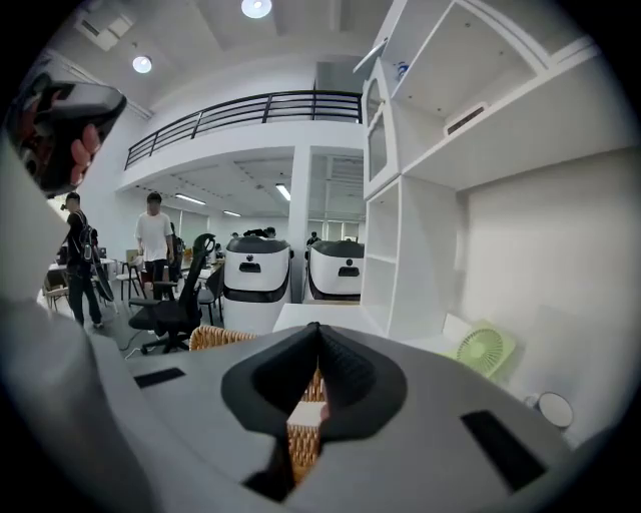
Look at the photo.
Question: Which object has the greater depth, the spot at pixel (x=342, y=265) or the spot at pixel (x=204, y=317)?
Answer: The spot at pixel (x=204, y=317).

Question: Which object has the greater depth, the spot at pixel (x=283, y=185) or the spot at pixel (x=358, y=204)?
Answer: The spot at pixel (x=358, y=204).

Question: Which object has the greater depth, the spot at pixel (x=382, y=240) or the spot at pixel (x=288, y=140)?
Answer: The spot at pixel (x=288, y=140).

